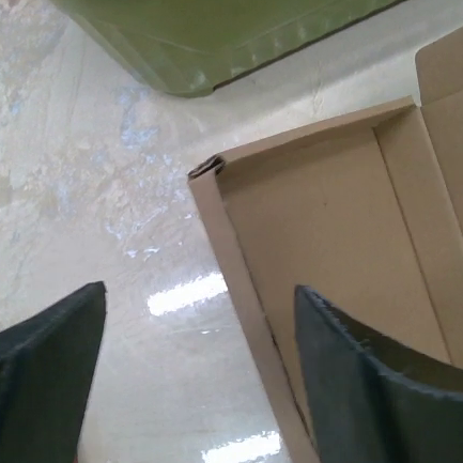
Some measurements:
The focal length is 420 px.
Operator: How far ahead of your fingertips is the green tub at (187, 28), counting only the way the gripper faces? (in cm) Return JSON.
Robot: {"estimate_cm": 15.2}
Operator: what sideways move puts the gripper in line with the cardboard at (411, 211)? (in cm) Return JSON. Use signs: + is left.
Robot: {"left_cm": -11.9}
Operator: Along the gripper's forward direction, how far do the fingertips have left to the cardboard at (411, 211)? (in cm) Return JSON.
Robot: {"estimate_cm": 8.5}
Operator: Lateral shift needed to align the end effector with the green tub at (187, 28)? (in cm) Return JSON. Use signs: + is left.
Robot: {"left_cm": 1.0}
